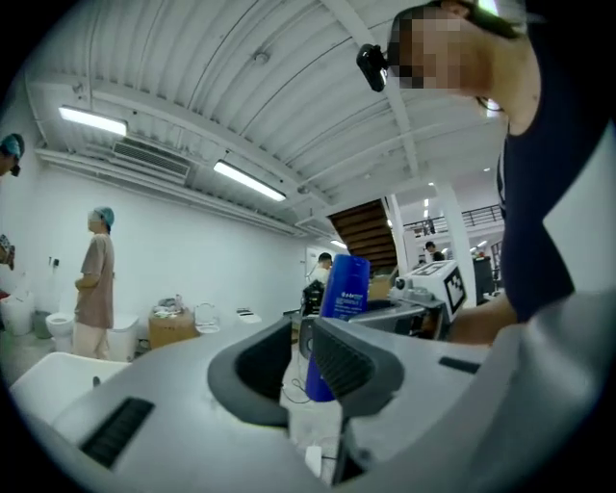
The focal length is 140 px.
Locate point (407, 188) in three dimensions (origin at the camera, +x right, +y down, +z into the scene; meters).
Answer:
(1.741, -0.995, 2.143)

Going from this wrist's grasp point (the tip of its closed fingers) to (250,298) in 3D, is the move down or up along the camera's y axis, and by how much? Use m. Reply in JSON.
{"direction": "down", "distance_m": 1.103}

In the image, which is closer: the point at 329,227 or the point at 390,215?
the point at 390,215

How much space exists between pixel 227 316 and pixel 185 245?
5.143ft

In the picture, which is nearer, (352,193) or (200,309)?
(200,309)

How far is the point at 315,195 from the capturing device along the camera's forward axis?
258.6 cm

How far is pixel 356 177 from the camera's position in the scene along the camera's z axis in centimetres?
240.9

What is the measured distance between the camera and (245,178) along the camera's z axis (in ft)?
5.933

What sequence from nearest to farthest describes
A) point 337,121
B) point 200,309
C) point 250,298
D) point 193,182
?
point 337,121 < point 200,309 < point 193,182 < point 250,298

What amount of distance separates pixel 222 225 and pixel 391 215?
3.417 metres

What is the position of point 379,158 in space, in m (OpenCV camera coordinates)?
(1.127, -1.359, 1.935)

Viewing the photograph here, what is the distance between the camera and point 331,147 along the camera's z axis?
5.949 ft

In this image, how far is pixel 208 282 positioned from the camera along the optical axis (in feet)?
7.783

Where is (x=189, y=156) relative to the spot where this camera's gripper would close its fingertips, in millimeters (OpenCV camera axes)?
(-1635, -1282, 1381)

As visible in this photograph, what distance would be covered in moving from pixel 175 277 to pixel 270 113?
2818 mm

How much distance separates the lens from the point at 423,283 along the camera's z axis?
0.168 meters

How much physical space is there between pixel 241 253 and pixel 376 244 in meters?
3.355

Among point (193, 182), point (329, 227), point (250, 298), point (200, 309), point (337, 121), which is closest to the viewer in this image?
point (337, 121)

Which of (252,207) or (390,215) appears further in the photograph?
(252,207)

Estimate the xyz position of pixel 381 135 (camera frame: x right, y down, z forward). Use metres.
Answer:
(0.987, -1.467, 1.539)

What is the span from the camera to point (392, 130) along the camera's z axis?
4.711 feet

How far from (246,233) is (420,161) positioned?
146.98 inches

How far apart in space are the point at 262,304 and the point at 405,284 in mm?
3446

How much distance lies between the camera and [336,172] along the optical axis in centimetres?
231.0

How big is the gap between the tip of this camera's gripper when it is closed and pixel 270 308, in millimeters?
3631

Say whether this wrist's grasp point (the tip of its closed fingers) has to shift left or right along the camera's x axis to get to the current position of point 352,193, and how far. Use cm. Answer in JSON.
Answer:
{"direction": "right", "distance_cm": 89.5}

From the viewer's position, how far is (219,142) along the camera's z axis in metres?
1.347
